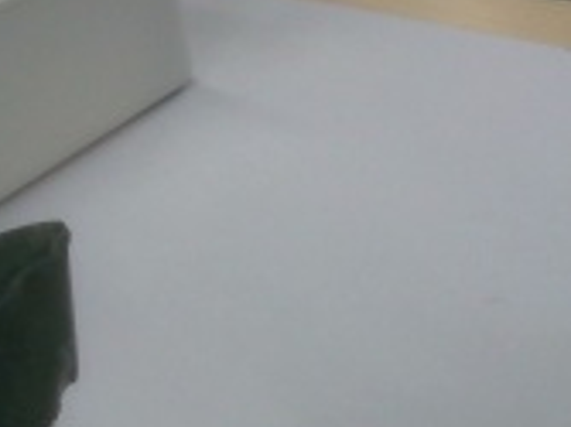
Looking through the camera, the point at (x=165, y=73) is about 42.2 centimetres away.
The point at (x=196, y=240) lies at roughly 33.3 centimetres from the camera.
Of the point at (x=463, y=346) and the point at (x=141, y=107), the lower depth value goes to the point at (x=463, y=346).
